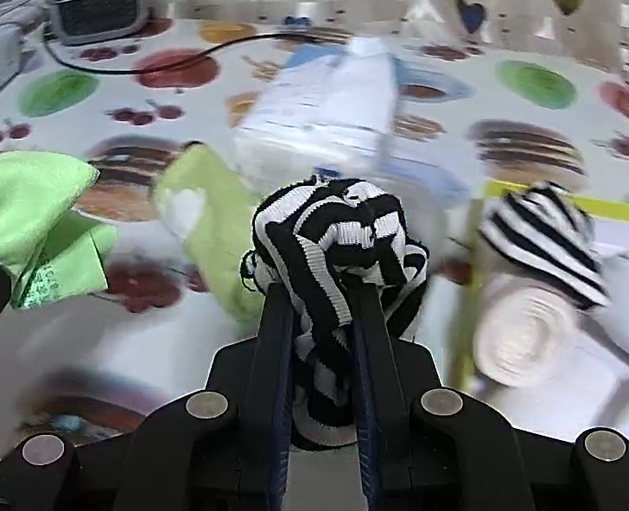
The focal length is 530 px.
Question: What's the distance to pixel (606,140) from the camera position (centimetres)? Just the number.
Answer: 41

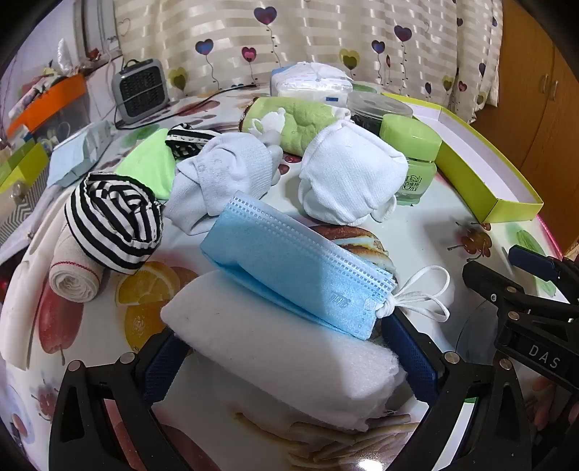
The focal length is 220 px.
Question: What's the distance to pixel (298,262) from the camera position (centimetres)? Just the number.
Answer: 9

